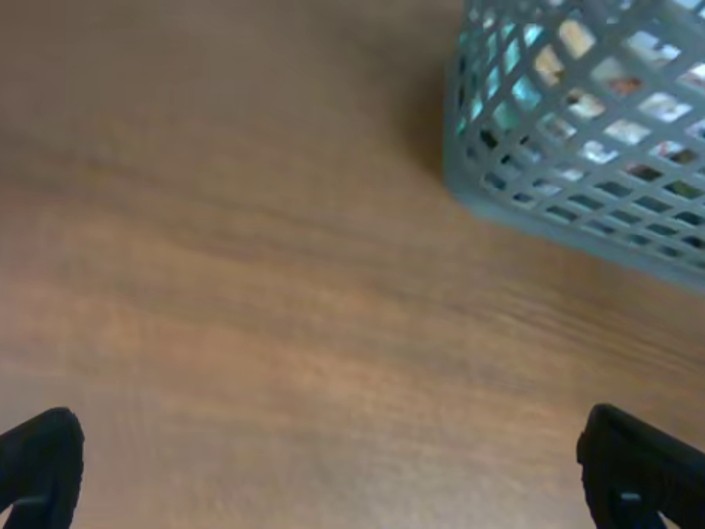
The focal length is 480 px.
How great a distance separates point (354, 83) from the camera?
0.42 metres

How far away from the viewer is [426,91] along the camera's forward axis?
0.45 metres

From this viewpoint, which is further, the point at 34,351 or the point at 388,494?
the point at 388,494

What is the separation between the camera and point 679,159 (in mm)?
289

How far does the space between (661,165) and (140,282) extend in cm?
32.7

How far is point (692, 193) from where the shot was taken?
321mm

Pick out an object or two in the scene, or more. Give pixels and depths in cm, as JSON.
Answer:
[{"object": "basket", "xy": [613, 207], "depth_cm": 34.2}]

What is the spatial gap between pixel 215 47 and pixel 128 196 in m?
0.15

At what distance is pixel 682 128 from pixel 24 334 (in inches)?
14.84

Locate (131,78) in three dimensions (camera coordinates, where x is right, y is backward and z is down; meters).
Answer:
(-0.158, -0.338, -0.133)

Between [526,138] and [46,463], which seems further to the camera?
[526,138]

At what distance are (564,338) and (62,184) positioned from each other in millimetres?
380

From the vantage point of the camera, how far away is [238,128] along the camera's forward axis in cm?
35.4

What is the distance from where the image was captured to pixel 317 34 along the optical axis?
425mm

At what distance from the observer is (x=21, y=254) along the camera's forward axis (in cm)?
26.7

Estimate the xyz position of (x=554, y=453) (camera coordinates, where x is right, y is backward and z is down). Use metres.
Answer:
(0.145, -0.340, 0.135)

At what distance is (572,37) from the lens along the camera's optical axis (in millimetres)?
261

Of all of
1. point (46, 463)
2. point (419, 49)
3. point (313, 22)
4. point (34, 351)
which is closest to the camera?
point (46, 463)
